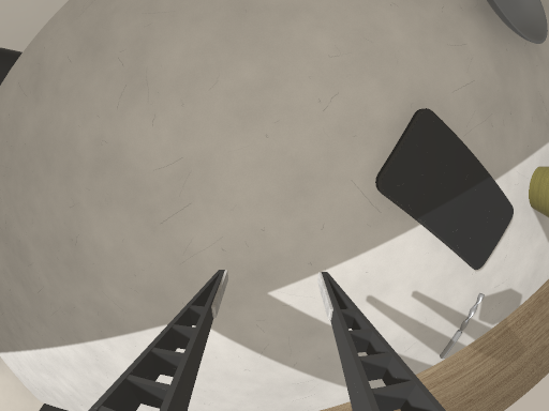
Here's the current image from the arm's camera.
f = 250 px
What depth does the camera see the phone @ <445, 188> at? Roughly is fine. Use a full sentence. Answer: The z-distance from the camera to the phone @ <445, 188> is 6 inches.
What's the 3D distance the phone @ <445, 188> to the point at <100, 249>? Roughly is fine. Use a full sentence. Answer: A string stretched from the phone @ <445, 188> to the point at <100, 249> would measure 12 inches.
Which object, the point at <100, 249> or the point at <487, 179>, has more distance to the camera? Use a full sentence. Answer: Seen from the camera, of the point at <100, 249> and the point at <487, 179> the further one is the point at <100, 249>.
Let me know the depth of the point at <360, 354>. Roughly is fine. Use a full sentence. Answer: Along the camera's viewing axis, the point at <360, 354> is 8 inches out.
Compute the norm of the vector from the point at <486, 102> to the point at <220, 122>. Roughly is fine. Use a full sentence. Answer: Measured point to point, the point at <486, 102> and the point at <220, 122> are 9 inches apart.
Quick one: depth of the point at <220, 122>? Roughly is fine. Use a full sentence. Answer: The estimated depth of the point at <220, 122> from the camera is 6 inches.
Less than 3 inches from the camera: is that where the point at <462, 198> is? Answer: nope
